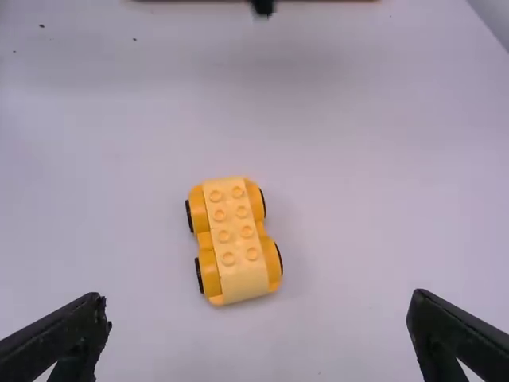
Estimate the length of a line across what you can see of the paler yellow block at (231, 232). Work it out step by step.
True size ≈ 8.7 cm
Opposite edges: (220, 179), (246, 299)
Size in pixels = √((246 - 220)² + (299 - 179)²) = 123 px
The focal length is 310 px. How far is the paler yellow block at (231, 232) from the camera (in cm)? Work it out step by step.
Depth = focal length · true size / size in pixels = 310 · 8.7 / 123 = 21.9 cm
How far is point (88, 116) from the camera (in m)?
0.298
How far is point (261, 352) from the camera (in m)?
0.216
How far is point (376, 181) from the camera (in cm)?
29.4
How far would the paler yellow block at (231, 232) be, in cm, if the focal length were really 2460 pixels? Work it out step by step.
Depth = focal length · true size / size in pixels = 2460 · 8.7 / 123 = 174.0 cm
